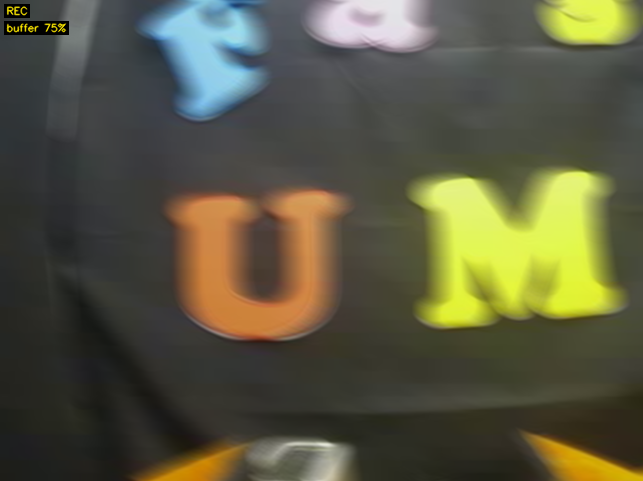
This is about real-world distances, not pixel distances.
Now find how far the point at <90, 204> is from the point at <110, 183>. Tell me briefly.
~6.8 cm
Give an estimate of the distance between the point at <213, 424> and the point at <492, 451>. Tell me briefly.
Looks like 51.5 cm.
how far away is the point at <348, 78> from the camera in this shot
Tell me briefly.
Somewhere near 93.4 cm.
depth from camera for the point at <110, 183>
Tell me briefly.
Roughly 98.7 cm.
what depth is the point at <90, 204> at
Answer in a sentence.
That's 98.8 cm.
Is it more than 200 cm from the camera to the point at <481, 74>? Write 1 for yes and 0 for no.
0
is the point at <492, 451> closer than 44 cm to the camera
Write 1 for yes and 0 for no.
0
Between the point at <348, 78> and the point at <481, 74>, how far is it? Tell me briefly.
About 25.7 cm, straight-line.
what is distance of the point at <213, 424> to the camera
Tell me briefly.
Roughly 89.7 cm.
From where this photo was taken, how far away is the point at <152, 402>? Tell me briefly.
Approximately 92.0 cm.
